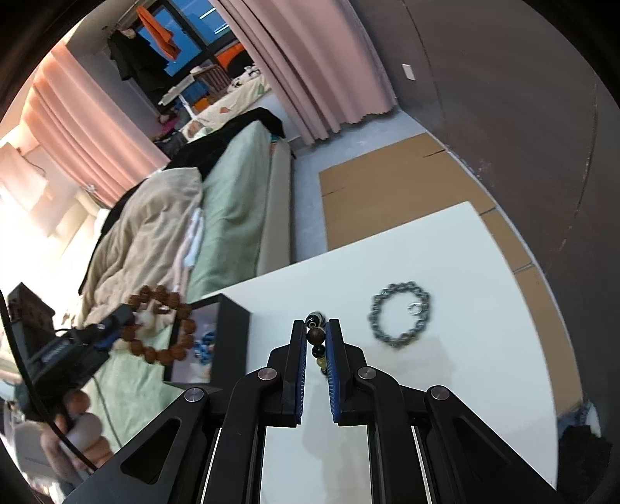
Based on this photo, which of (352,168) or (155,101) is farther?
(155,101)

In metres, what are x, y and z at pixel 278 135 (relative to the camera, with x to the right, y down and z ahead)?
(-0.206, -0.766, 1.232)

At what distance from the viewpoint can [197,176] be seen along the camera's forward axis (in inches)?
27.20

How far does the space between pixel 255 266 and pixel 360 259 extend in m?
0.416

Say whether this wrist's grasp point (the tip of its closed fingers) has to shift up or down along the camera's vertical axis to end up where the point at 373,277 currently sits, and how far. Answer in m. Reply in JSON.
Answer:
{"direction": "up", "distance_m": 0.025}

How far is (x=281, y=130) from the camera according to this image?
4.065 feet

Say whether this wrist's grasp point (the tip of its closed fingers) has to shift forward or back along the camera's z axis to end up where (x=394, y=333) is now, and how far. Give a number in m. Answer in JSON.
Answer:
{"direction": "forward", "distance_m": 0.085}

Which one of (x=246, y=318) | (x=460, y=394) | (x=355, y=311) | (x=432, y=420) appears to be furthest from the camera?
(x=246, y=318)

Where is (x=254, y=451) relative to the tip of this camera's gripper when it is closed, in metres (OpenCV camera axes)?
(-0.016, 0.010, -0.084)

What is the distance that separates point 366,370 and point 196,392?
2.37 inches

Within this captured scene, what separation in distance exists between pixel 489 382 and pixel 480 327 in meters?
0.052

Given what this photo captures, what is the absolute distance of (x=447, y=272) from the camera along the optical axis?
216mm

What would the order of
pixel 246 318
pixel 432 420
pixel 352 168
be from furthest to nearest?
pixel 352 168 → pixel 246 318 → pixel 432 420

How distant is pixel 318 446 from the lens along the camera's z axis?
0.599ft

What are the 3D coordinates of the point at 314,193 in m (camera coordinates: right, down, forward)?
(0.004, -0.383, 1.214)

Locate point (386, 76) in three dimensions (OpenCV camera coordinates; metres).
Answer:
(0.474, -1.227, 1.120)

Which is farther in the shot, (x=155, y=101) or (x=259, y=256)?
(x=155, y=101)

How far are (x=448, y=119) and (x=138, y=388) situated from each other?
1350 millimetres

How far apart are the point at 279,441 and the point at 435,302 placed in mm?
214

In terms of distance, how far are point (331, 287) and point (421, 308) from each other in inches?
4.25

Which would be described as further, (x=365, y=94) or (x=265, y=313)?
(x=365, y=94)

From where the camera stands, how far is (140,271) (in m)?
0.470

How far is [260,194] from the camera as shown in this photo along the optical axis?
810 mm

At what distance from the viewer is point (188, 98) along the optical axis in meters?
1.633

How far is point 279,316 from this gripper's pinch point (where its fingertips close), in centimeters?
17.2

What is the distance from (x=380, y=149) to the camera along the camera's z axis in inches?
46.05

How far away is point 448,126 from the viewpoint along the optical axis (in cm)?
78.9
